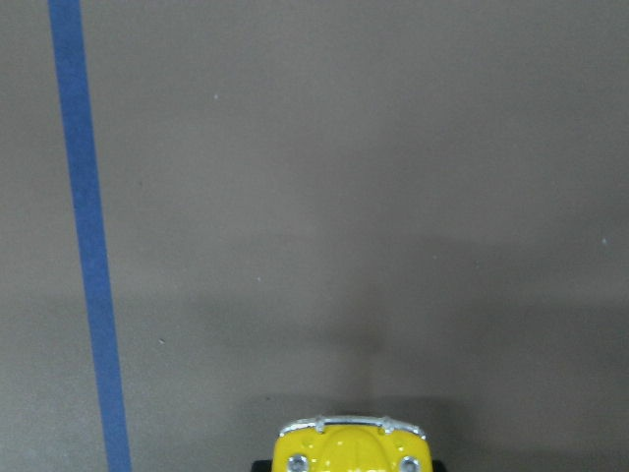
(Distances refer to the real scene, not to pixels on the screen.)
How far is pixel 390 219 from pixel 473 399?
0.083 meters

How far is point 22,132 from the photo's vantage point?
0.513ft

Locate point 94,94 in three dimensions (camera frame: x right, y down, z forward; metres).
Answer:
(-0.073, -0.048, 0.152)

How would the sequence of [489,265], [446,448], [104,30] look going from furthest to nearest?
[446,448] → [489,265] → [104,30]

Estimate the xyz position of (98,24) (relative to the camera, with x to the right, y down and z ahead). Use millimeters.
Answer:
(-69, -69, 146)

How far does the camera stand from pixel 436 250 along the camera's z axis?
6.51 inches

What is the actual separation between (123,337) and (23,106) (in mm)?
90

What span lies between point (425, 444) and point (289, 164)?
9.9 centimetres

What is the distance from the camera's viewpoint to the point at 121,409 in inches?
7.42

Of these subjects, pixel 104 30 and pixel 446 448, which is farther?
pixel 446 448

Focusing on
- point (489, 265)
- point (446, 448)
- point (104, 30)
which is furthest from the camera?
point (446, 448)

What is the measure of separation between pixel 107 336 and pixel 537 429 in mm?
177

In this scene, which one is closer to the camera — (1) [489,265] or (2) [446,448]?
(1) [489,265]

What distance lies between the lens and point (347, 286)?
170 mm

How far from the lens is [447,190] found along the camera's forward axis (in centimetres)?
15.9

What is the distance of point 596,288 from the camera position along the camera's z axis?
0.553 ft

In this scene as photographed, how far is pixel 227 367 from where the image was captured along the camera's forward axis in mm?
181

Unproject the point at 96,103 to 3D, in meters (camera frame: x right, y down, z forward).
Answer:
(-0.073, -0.045, 0.153)

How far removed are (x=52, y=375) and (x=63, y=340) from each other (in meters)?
0.017

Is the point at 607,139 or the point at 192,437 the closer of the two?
the point at 607,139

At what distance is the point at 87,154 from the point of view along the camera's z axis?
6.23 inches

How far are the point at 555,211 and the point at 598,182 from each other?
1.7cm

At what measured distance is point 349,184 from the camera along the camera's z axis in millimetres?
159
